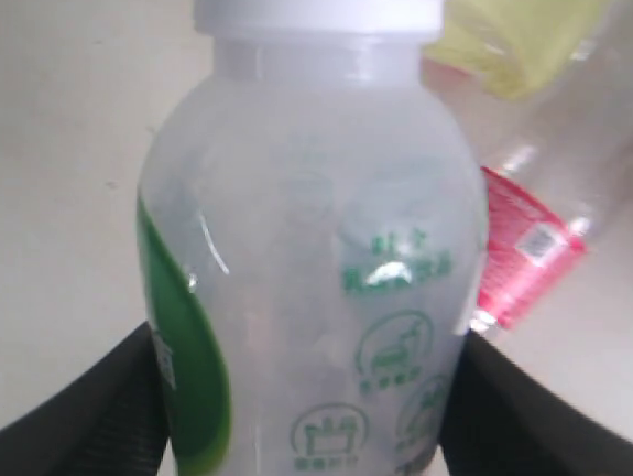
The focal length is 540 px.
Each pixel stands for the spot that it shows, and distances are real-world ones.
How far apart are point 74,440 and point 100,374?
0.020m

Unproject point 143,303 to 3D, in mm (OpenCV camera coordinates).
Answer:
(-89, 34, 281)

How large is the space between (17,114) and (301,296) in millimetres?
245

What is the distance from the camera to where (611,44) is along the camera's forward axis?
25.7 centimetres

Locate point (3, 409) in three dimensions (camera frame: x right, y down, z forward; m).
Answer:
(-0.168, 0.092, 0.295)

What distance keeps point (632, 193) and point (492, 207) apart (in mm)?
103

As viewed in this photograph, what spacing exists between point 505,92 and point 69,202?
0.213 metres

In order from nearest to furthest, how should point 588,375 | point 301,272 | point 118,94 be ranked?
point 301,272, point 118,94, point 588,375

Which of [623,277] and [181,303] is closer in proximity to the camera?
[181,303]

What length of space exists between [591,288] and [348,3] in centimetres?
25.2

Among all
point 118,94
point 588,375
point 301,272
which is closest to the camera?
point 301,272

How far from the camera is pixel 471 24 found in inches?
7.97

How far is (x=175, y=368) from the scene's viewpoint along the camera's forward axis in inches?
3.55

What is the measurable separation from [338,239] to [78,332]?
0.250 meters

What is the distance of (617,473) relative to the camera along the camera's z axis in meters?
0.068

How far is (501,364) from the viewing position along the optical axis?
10.0cm

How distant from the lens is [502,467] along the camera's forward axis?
87 millimetres

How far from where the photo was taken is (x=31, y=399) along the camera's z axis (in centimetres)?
29.4

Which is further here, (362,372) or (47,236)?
(47,236)

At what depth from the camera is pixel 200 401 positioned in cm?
8.8

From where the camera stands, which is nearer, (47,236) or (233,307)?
(233,307)

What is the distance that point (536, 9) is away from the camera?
195 millimetres

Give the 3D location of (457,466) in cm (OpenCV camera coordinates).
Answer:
(2.7, 4.3, 10.7)
